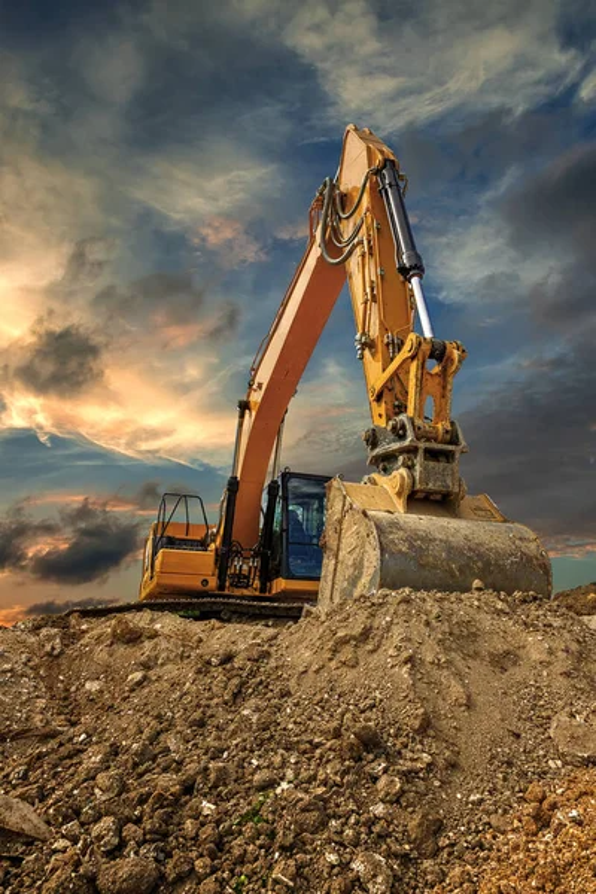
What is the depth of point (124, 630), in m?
5.441
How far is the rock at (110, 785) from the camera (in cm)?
322.5
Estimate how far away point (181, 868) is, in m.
2.695
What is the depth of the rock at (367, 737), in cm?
325.6
